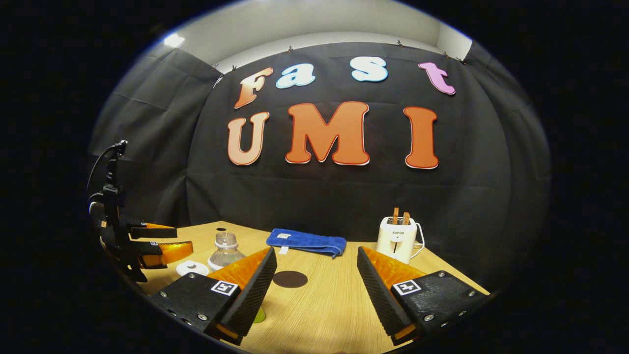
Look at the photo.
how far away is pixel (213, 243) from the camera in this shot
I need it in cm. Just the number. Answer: 46.0
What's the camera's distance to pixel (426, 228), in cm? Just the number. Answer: 51.9
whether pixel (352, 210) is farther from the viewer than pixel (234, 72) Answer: nope
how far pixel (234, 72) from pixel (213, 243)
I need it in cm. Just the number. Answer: 133.5
